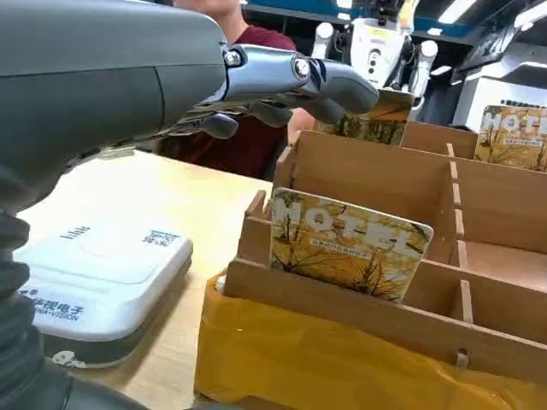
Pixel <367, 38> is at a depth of 1.71 m.
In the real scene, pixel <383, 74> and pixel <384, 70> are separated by 0.02 m, point to point.
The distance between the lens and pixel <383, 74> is 1.73 m.
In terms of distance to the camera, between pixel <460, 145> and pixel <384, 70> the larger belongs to pixel <384, 70>.
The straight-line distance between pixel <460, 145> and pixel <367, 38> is 1.67 m.
